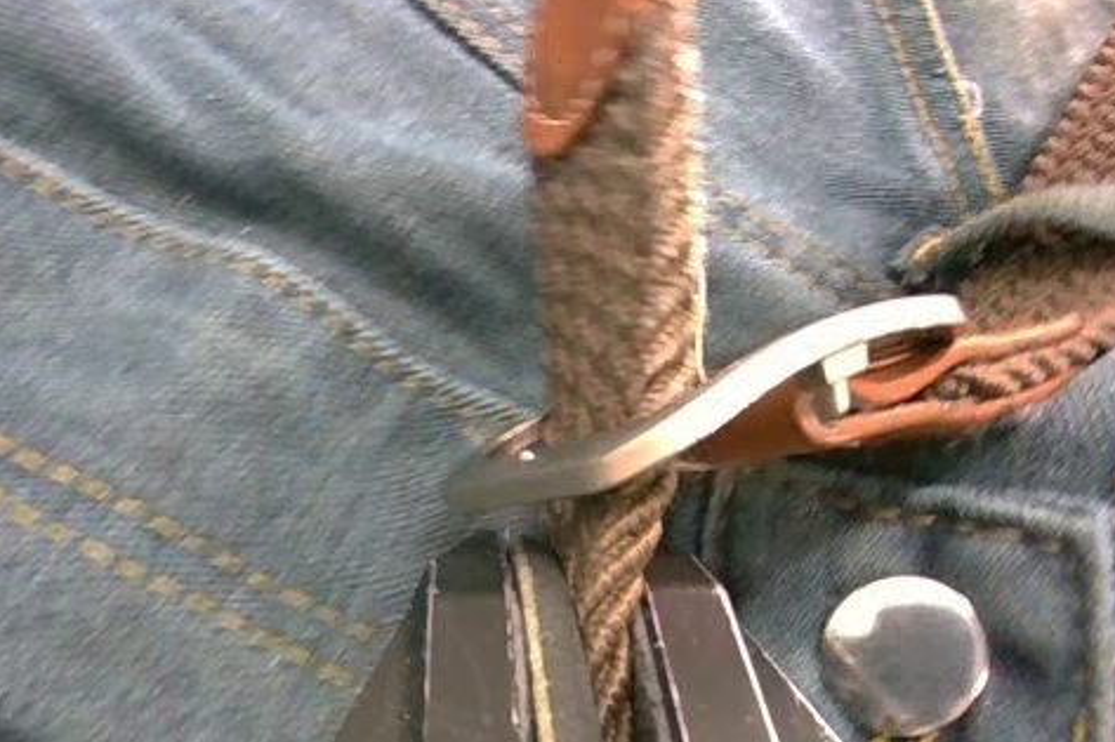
Does hugging the right side of the frame give less or more clearance from the round silver metal button at [906, 653] than hugging the left side?
less
Shifting my gaze from the brown woven braided belt at [616, 354] to the round silver metal button at [906, 653] in this shot, do my eyes move left or right?
right
